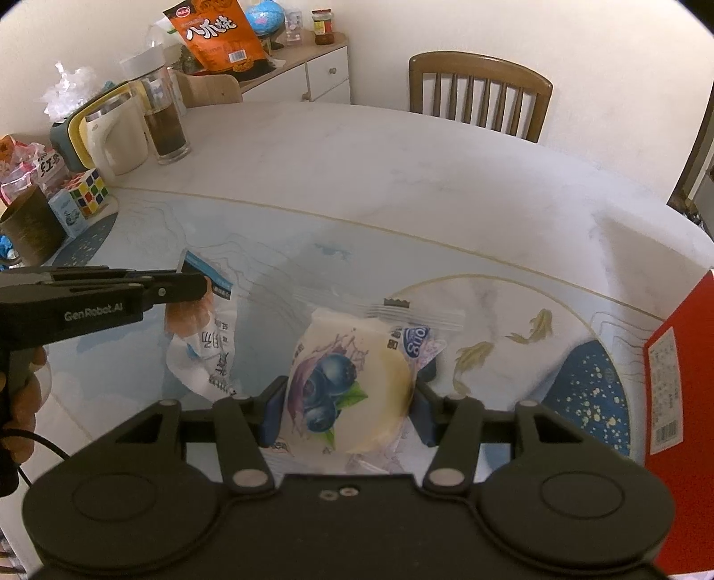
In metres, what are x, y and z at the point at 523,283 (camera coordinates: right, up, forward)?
(0.156, 0.020, 0.268)

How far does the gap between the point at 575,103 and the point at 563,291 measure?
3.166 feet

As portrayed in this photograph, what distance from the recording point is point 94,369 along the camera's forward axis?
0.777 ft

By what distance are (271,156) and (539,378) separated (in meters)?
0.417

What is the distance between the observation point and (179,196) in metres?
0.384

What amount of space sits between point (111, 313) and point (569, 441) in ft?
0.576

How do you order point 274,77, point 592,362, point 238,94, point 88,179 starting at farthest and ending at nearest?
1. point 274,77
2. point 238,94
3. point 88,179
4. point 592,362

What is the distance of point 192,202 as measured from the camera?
371 millimetres

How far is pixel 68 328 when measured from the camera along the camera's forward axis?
0.337 feet

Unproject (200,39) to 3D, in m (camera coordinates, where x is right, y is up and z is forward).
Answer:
(-0.330, 0.592, 0.501)

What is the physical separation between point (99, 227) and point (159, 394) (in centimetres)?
31.3

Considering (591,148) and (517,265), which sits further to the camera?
(591,148)

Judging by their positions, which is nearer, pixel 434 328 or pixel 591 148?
pixel 434 328

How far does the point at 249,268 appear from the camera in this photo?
0.295 metres

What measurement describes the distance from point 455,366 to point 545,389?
0.074 m

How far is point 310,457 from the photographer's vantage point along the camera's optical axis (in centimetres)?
11.4

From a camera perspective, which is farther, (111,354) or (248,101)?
(248,101)

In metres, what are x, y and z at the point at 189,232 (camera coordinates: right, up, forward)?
(-0.178, 0.082, 0.335)

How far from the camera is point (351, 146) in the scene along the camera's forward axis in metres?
0.419

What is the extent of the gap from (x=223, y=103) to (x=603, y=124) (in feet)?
3.751

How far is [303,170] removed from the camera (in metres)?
0.389

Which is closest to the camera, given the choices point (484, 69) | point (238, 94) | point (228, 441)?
point (228, 441)

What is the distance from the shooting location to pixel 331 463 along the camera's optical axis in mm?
113
